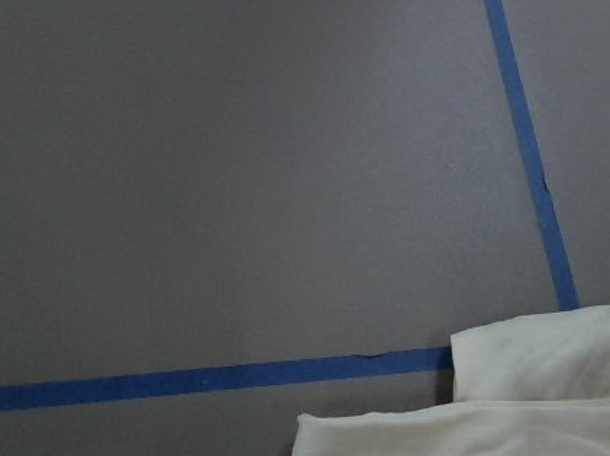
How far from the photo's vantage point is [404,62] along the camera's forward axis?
0.354 m

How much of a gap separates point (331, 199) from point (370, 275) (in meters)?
0.042

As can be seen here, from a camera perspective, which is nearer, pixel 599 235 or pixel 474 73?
pixel 599 235

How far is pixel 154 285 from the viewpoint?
30.2 centimetres

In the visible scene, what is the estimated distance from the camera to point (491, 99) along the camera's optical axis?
34.7cm

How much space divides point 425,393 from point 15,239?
0.192 meters

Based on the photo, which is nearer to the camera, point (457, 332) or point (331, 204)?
point (457, 332)

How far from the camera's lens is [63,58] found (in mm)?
349

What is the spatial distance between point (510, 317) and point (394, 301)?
0.176 feet

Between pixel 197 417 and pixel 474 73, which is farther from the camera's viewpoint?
pixel 474 73

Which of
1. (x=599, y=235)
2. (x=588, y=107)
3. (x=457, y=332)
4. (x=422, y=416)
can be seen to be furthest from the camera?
(x=588, y=107)

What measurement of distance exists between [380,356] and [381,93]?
137 millimetres

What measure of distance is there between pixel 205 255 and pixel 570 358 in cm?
16.7

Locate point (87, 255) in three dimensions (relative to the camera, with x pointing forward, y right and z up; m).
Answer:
(0.307, -0.095, -0.012)

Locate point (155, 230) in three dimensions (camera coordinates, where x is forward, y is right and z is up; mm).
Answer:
(313, -67, -2)

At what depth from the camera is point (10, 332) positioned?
293 millimetres

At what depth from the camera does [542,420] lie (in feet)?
0.875

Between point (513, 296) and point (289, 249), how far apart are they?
106 millimetres

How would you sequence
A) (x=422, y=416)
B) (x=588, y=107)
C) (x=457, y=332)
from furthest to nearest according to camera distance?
1. (x=588, y=107)
2. (x=457, y=332)
3. (x=422, y=416)

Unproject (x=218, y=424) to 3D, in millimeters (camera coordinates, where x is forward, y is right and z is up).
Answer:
(277, -36, -81)

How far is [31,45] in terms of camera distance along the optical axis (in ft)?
1.154

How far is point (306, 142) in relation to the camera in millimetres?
333

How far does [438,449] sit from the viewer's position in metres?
0.265
